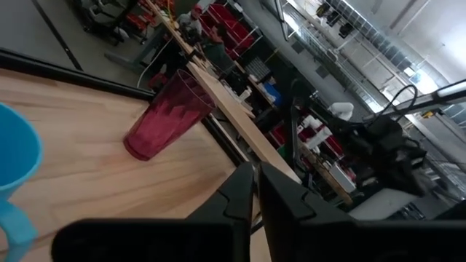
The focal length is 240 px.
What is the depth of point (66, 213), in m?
0.254
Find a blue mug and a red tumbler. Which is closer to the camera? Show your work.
Blue mug: at (20, 141), depth ≈ 17.7 cm
Red tumbler: at (183, 104), depth ≈ 37.5 cm
Compare the depths: 17.7 < 37.5
Closer to the camera: blue mug
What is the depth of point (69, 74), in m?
0.404
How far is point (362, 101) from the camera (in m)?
4.305
